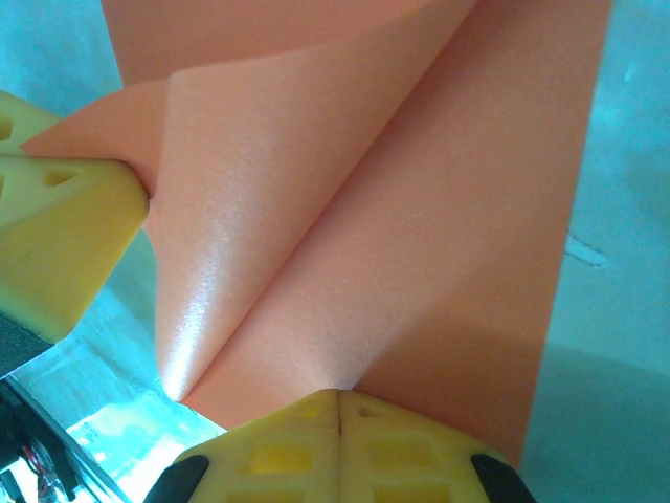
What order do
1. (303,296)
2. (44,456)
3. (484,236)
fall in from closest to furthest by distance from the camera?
(484,236) < (303,296) < (44,456)

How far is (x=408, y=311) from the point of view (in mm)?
73

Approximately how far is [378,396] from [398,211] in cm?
4.1

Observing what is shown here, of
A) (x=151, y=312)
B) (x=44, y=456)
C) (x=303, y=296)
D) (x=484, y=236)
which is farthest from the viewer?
(x=44, y=456)

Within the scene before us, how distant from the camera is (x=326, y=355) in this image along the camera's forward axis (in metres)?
0.09

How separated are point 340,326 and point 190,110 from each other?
53mm

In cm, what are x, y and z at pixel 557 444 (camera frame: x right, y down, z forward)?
(3.5, 3.0, 6.5)

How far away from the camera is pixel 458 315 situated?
0.221ft

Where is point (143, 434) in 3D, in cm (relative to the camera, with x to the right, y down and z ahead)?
(-9.0, 8.4, 19.2)

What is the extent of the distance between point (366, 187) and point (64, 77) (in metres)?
0.11

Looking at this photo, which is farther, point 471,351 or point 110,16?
point 110,16

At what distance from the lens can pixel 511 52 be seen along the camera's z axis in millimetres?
49

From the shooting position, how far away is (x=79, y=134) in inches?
3.54

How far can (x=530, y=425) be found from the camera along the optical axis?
0.07 metres

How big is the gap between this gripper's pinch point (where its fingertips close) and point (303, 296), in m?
0.03

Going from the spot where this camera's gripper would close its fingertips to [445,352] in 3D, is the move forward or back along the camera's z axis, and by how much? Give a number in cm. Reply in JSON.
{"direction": "back", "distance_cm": 2.2}

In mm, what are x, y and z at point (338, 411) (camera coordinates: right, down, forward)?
(1, 30, 79)

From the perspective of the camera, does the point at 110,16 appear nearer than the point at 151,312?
Yes

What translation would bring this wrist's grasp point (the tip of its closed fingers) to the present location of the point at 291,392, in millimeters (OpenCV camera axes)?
(-12, -1, 9)

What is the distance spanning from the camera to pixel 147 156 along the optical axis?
0.304 feet

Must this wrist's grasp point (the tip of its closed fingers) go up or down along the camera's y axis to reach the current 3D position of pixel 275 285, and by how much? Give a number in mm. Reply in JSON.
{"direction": "up", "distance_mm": 29}

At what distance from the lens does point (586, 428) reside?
6.1 cm

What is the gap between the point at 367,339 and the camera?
0.265 ft

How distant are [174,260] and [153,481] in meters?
0.17

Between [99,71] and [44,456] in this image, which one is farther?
[44,456]

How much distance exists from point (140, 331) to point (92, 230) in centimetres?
7.5

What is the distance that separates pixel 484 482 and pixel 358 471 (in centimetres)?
1.8
